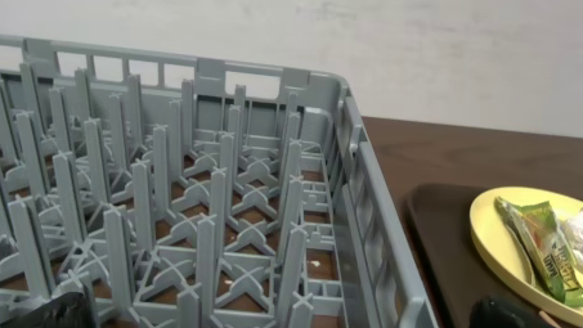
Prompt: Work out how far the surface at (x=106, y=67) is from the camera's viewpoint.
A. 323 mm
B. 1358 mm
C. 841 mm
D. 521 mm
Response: D. 521 mm

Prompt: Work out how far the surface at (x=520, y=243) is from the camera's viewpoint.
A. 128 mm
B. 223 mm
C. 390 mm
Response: C. 390 mm

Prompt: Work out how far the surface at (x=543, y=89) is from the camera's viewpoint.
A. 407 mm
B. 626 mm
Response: B. 626 mm

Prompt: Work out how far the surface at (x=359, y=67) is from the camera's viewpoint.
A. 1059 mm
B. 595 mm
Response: B. 595 mm

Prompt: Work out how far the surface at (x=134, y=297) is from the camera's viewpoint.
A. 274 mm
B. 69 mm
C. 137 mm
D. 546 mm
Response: A. 274 mm

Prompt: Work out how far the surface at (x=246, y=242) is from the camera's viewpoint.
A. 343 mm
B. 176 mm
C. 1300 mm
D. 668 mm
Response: A. 343 mm

